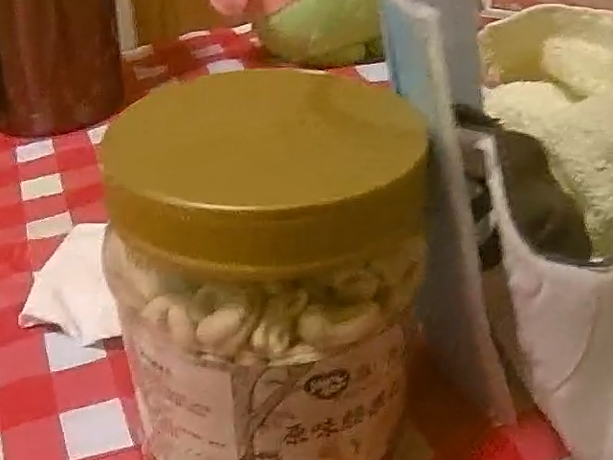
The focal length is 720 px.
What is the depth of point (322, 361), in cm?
19.6
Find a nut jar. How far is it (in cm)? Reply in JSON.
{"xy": [265, 249], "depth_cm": 17.3}
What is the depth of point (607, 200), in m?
0.247
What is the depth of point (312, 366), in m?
0.196
